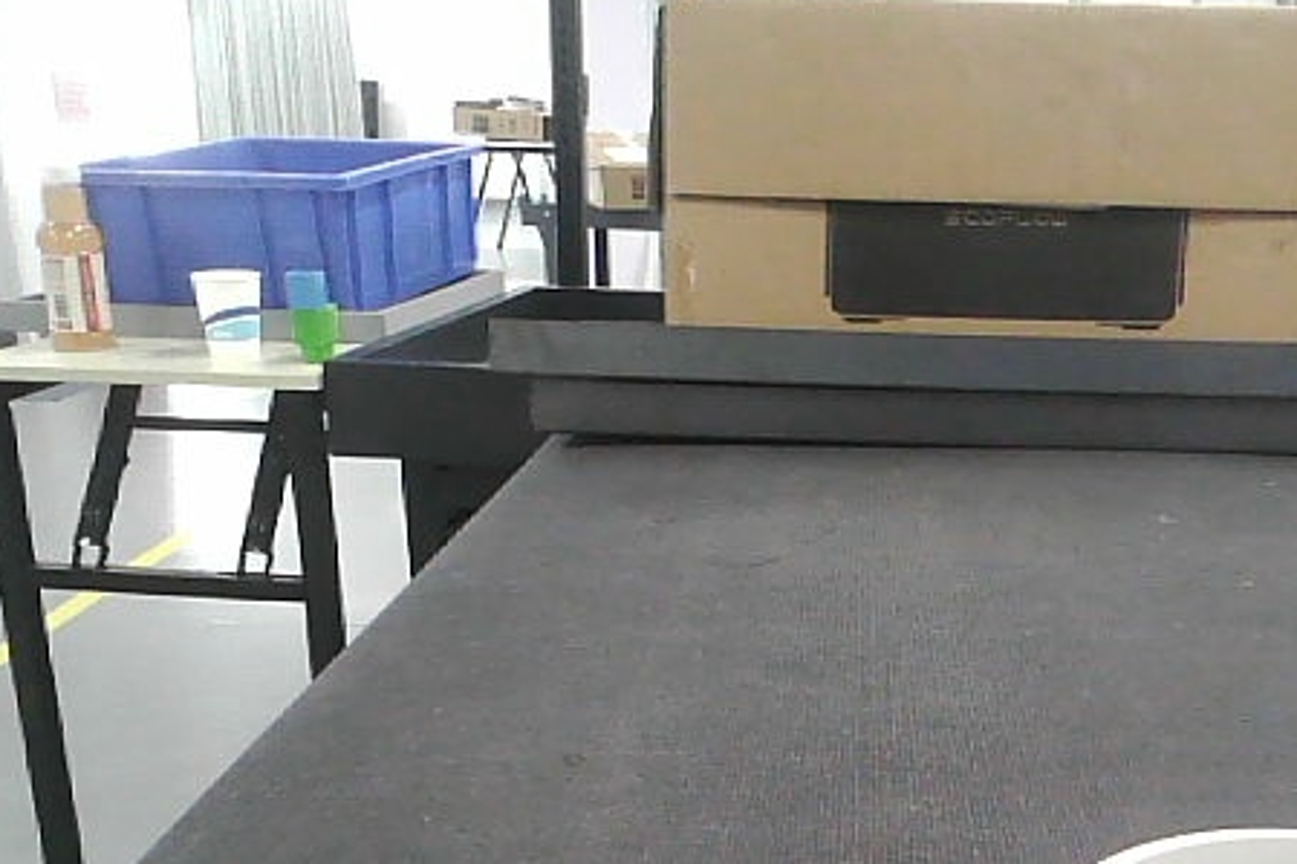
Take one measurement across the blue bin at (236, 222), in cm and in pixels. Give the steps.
Real span ≈ 42.6 cm
Edges: (95, 218), (476, 230)
Span in the image = sqrt((476 - 95)^2 + (230 - 218)^2) = 381 px
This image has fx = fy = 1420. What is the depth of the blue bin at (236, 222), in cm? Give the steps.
Depth = focal length * real span / span in the image = 1420 * 42.6 / 381 = 158.8 cm
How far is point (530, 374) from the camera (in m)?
0.958
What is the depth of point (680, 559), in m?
0.746
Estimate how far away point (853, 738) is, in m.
0.538
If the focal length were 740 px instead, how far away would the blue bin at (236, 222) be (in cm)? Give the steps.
Depth = focal length * real span / span in the image = 740 * 42.6 / 381 = 82.7 cm
